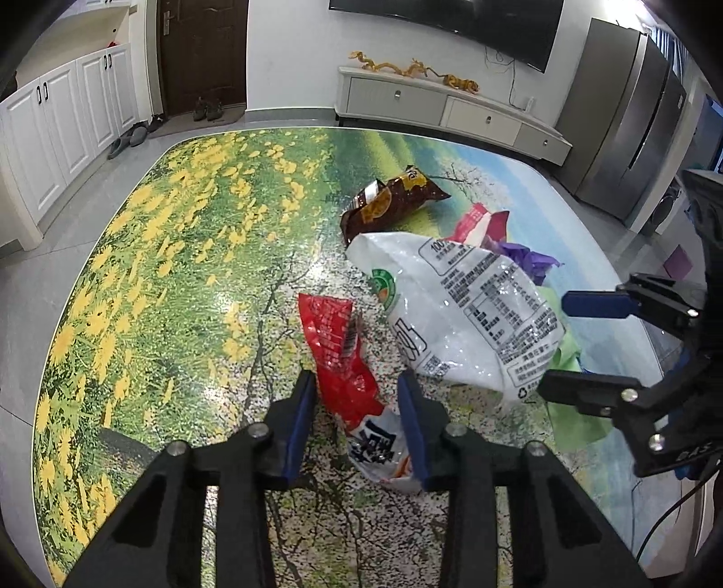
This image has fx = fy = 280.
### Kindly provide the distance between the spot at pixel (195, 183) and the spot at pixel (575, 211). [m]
2.201 m

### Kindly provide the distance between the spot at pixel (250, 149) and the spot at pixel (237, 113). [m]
2.009 m

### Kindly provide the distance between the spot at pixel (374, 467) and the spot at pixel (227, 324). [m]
0.108 m

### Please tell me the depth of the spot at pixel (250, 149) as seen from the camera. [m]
0.273 m

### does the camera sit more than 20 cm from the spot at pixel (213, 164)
Yes

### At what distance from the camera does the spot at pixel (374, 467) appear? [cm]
10.7 cm

